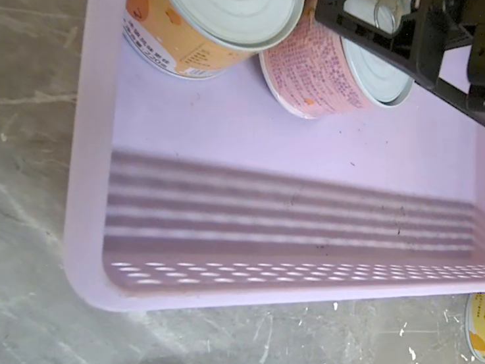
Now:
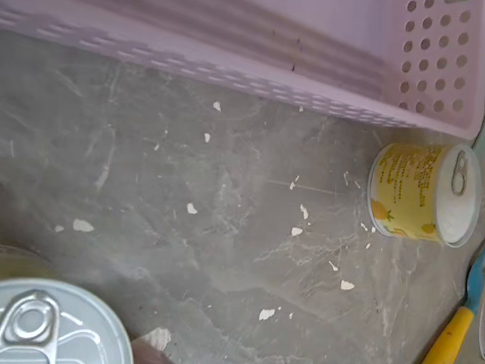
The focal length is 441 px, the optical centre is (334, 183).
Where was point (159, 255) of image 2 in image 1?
out of view
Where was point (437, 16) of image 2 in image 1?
out of view
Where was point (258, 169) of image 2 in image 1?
[374, 324]
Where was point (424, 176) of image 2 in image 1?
out of view
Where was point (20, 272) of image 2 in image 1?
out of view
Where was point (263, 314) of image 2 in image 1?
out of view
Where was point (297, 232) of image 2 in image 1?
out of view
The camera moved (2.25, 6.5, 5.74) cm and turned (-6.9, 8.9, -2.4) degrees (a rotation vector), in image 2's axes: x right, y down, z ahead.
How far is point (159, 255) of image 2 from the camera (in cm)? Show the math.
In image 1: out of view, so can't triangulate
Depth ~ 23.2 cm
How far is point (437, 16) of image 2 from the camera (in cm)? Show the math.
In image 1: out of view, so can't triangulate
Depth ~ 32.9 cm
